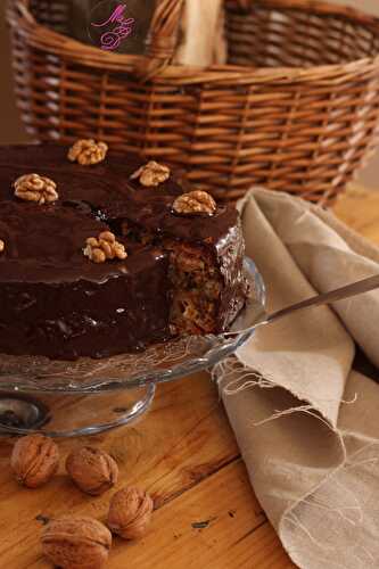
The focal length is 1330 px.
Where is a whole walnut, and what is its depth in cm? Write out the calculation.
Position in the image: (34, 460)
Endpoints: (27, 487), (41, 435)
Span in the image = √((41 − 27)² + (487 − 435)²) = 54 px
True span ≈ 3.7 cm
Distance from the camera = focal length × true span / span in the image = 1330 × 3.7 / 54 = 91.1 cm
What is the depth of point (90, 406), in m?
1.017
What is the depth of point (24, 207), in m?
1.016
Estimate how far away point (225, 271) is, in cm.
98.8
